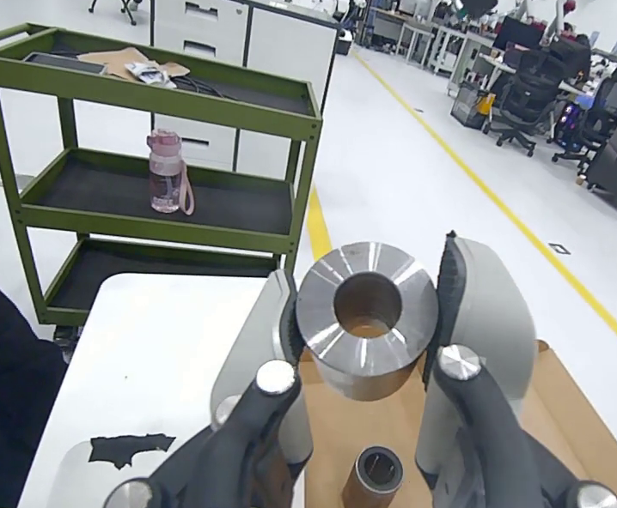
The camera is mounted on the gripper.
What's the depth to the surface at <155, 386>? about 0.54 metres
Is the surface at <572, 91> less than 5 metres away from where the picture was taken? Answer yes or no. yes
Which has the larger distance to the camera, the surface at <542, 282> or the surface at <110, 118>? the surface at <110, 118>
What's the straight distance from the surface at <25, 226> over to the surface at <572, 91>? about 4.43 metres
How far is the surface at <189, 213> away from the surface at <542, 282>? about 1.65 metres
Does the camera see the surface at <189, 213> at a greater distance than the surface at <25, 226>? Answer yes or no. yes
distance camera the surface at <105, 243> about 1.37 metres
